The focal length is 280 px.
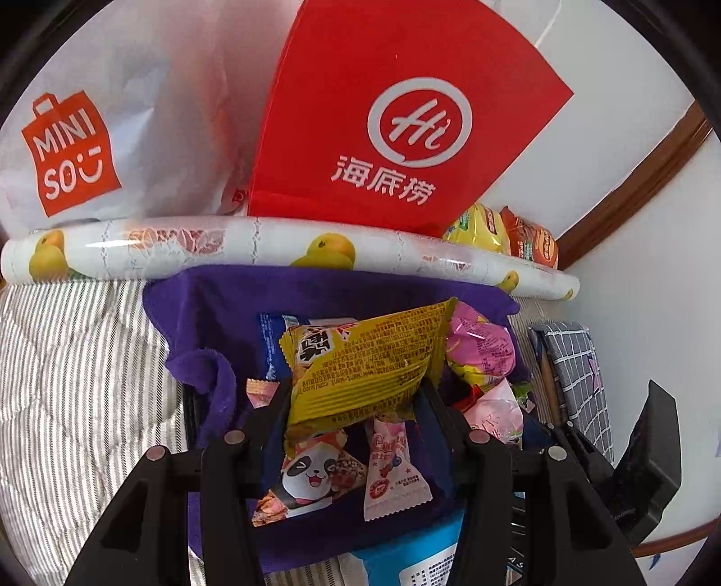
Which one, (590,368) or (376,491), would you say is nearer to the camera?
(376,491)

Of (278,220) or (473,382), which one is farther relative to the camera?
(473,382)

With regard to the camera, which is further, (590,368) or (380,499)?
(590,368)

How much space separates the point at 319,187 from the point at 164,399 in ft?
0.692

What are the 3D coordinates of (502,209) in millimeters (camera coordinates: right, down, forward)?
(274, -194, 441)

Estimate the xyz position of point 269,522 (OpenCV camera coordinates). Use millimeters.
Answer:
(-49, 120, 119)

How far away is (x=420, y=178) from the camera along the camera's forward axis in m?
0.223

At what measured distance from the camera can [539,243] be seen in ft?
1.431

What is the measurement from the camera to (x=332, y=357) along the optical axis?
0.332 feet

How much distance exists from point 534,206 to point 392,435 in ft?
1.704

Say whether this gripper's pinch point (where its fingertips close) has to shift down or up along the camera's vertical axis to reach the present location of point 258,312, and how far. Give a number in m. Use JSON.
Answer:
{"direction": "up", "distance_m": 0.035}

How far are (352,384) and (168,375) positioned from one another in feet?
0.514

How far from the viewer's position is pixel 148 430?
143 millimetres

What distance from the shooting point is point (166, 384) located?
16.4 cm

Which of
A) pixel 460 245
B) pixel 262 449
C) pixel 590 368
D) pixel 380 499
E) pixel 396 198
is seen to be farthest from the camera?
pixel 590 368

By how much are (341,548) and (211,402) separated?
125 mm

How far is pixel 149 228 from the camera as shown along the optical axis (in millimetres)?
152

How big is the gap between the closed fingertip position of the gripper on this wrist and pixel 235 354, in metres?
0.104

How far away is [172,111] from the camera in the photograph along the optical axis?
108 millimetres

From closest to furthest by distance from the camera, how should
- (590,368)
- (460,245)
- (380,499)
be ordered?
(380,499), (460,245), (590,368)

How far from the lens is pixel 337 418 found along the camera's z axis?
0.096 metres

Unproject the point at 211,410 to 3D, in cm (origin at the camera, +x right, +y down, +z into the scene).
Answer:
(-9.1, 6.2, 15.1)

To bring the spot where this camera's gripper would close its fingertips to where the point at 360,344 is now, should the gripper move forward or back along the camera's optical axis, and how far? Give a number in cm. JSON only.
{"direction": "back", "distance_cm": 2.8}

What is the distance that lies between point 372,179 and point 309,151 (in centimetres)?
6.2

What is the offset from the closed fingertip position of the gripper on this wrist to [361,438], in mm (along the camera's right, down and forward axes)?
(4, 41, 25)

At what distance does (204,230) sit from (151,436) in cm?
15.3

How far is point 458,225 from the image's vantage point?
1.064 ft
